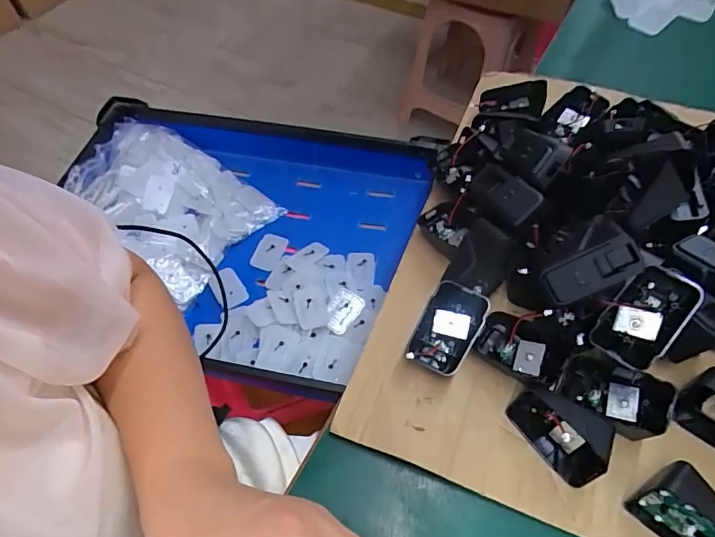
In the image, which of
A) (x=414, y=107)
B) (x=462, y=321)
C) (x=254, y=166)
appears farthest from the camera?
(x=414, y=107)

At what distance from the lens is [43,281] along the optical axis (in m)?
0.213

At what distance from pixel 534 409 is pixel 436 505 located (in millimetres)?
103

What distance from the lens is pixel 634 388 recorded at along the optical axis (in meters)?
0.333

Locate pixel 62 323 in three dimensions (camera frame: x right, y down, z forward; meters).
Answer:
(-0.149, 0.028, 0.226)

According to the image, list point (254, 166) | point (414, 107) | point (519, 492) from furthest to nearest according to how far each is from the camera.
point (414, 107), point (254, 166), point (519, 492)

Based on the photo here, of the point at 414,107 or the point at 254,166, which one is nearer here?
the point at 254,166

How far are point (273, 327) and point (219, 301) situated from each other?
0.110m

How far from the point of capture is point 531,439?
0.333 meters

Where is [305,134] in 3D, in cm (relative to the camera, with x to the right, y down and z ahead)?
(-9.4, -23.5, 82.9)

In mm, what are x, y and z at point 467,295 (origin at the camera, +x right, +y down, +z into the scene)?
(88, 23, 364)

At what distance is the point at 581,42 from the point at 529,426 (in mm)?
543

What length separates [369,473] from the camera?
32.4cm

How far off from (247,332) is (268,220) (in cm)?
22.2

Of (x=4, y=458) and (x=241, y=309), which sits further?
(x=241, y=309)

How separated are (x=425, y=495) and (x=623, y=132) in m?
0.358

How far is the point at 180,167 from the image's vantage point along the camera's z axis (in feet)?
2.627

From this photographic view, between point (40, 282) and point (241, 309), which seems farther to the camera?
point (241, 309)

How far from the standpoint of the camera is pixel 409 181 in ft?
2.800

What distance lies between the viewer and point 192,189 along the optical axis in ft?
2.632

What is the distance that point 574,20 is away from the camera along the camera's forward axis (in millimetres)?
647

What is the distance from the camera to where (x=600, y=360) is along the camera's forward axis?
1.142 ft

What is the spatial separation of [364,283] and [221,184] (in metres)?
0.321
